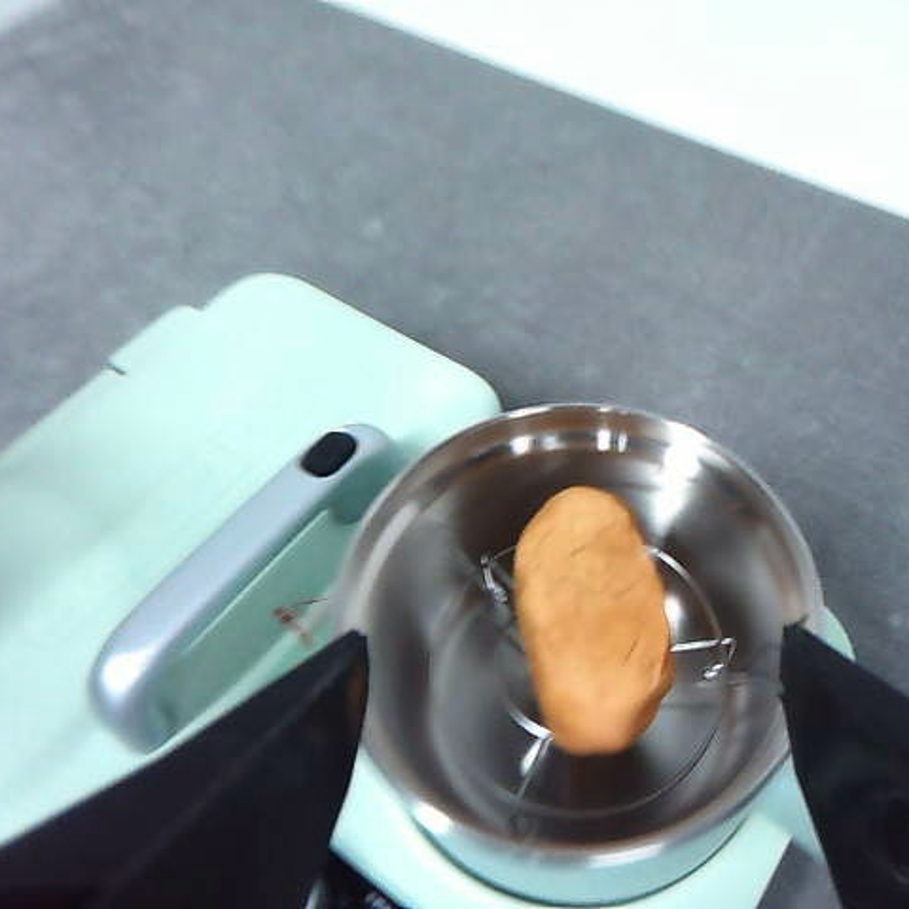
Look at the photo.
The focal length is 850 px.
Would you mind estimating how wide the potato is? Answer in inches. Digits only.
1.8

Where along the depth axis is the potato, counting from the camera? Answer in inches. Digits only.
10.7

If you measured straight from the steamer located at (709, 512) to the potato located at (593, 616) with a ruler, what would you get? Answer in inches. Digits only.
2.3

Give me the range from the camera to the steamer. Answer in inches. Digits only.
11.7

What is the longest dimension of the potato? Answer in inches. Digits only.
3.5

